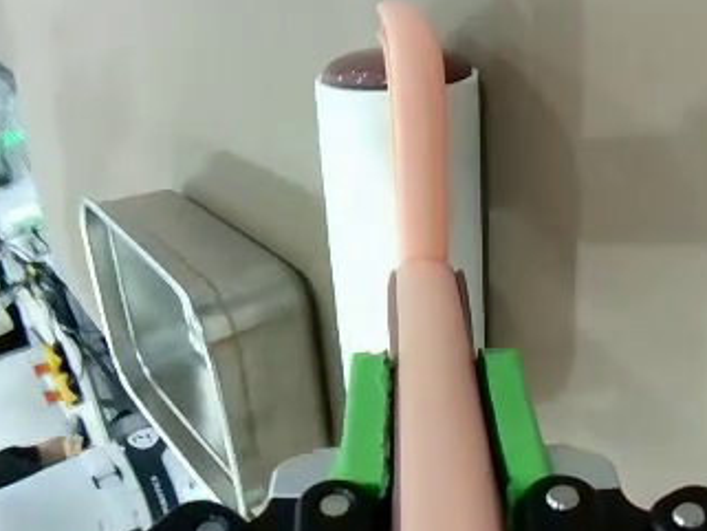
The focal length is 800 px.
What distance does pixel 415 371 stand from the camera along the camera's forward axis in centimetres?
13.6

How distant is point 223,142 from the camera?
37.9cm

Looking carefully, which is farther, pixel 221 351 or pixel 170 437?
pixel 170 437

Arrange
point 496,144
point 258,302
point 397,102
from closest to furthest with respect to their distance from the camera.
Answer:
point 397,102 < point 496,144 < point 258,302

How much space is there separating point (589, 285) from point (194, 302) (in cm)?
16.4

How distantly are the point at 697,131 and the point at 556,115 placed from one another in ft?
0.141

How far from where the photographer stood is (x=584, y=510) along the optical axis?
101 millimetres

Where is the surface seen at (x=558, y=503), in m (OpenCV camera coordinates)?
(0.027, 0.033, 0.103)

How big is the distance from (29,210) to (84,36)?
4.596 ft

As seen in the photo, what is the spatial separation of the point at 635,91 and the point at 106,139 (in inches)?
18.44

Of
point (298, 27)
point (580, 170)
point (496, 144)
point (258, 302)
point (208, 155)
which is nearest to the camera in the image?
point (580, 170)

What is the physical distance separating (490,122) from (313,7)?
9.5 centimetres

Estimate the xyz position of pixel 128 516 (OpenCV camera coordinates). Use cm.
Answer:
(-25.5, 28.0, 84.5)

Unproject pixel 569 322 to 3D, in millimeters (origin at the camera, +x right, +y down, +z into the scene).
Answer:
(60, 16, 216)

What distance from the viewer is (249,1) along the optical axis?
318 millimetres

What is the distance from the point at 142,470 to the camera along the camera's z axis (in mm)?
858

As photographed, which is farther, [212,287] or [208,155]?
[208,155]

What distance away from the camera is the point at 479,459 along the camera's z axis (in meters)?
0.116

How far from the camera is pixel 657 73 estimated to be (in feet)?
0.547

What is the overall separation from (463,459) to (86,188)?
61.0 cm

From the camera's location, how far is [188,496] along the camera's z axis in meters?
0.873

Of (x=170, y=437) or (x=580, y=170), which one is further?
(x=170, y=437)

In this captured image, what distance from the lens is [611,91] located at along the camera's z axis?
0.179 metres
